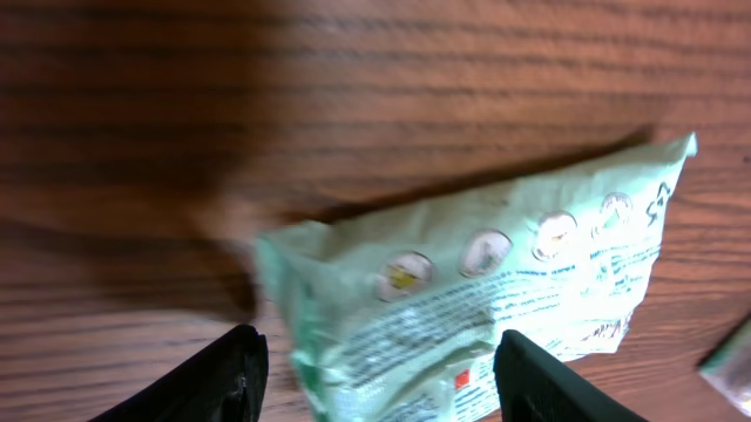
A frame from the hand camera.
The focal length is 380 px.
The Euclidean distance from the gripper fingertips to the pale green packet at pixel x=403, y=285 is 2.5 centimeters.
